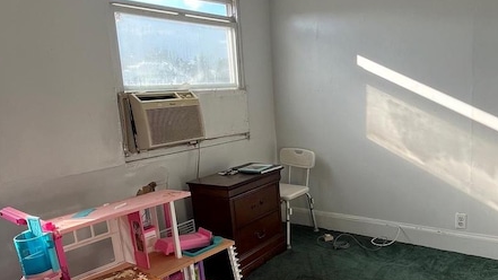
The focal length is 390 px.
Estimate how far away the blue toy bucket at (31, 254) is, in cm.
191.5
